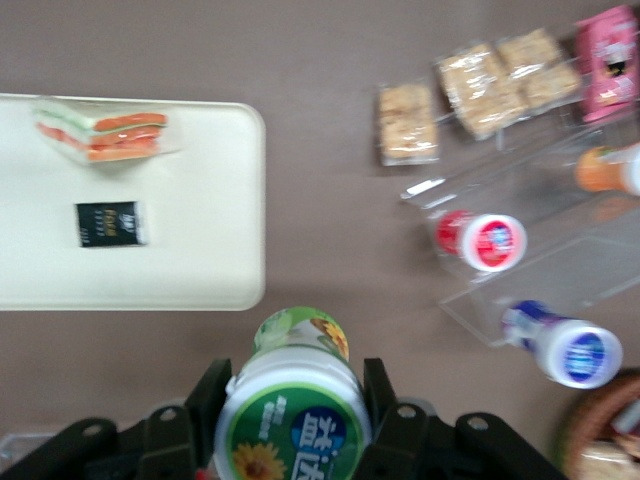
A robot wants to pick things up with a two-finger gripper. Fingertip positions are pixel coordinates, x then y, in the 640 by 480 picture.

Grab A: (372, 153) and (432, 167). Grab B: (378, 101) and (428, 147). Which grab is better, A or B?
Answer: A

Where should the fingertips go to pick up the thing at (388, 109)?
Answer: [[370, 125], [436, 124]]

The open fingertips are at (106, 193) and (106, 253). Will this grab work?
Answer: Yes

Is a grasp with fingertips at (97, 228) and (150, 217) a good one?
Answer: No

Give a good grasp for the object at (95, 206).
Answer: [[113, 193], [119, 252]]

